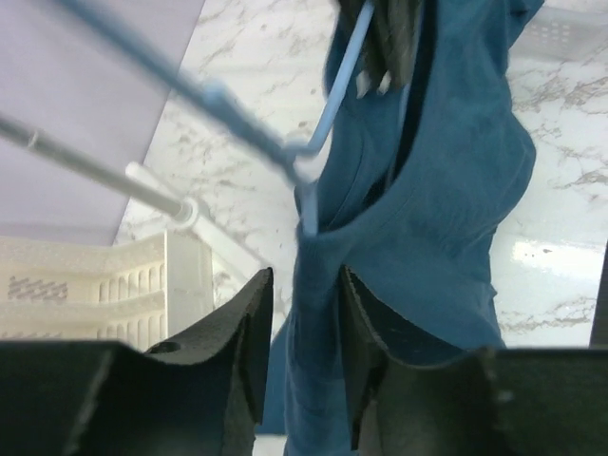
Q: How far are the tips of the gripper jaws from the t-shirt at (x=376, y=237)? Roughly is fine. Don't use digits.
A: four centimetres
